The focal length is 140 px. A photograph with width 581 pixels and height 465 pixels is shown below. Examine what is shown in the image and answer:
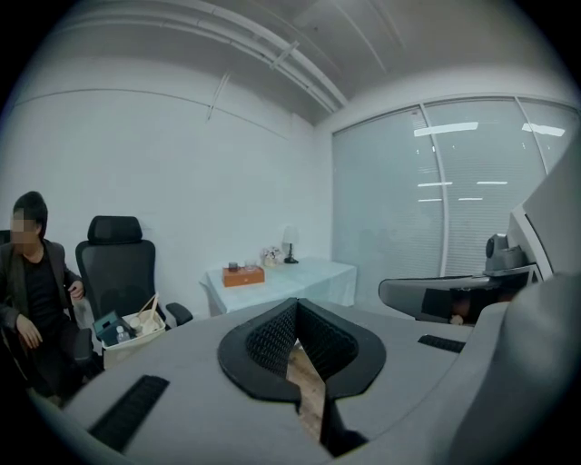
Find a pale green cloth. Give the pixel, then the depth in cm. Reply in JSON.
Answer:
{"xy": [280, 276], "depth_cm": 95.8}

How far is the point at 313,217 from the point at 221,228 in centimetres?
108.9

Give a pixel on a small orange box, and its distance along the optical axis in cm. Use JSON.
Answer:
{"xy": [243, 276], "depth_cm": 75.7}

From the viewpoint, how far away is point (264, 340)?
0.217 feet

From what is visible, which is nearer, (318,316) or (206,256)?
(318,316)

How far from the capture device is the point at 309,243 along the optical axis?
1.691 metres

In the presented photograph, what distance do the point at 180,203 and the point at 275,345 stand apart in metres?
1.098

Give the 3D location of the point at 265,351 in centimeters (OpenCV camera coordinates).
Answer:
(-1.7, 7.0, 6.4)

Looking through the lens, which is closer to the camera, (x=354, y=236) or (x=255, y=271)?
(x=255, y=271)

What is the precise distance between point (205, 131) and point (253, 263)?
111.3 cm

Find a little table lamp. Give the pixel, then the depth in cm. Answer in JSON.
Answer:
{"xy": [290, 242], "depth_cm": 134.4}

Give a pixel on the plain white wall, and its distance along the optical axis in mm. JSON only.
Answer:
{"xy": [182, 164], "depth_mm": 770}

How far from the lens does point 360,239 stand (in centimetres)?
129.8

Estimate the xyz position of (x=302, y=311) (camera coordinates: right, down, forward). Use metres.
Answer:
(0.007, 0.060, 0.094)

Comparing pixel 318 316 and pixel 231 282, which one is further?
pixel 231 282

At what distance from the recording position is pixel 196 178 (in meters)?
0.853

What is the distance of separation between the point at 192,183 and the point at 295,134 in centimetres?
129.7

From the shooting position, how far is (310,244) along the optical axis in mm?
1713

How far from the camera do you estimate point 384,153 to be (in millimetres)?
1099

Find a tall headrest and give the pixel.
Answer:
(115,229)

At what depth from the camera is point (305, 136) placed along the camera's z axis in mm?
1591

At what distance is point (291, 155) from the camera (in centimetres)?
145.0
